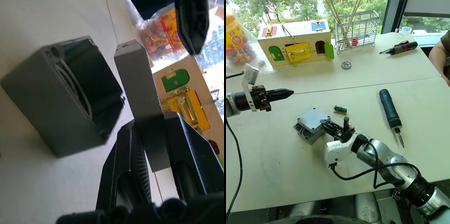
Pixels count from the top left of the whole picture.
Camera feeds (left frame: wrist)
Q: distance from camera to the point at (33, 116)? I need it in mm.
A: Somewhere near 122mm.
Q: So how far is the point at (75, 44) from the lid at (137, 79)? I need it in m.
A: It's about 0.09m.
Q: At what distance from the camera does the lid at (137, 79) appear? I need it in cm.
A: Close to 8cm.
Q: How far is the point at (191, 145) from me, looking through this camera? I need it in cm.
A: The depth is 6cm.
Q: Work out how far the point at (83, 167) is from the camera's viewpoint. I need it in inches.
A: Looks like 6in.
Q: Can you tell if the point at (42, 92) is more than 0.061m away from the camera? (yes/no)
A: Yes
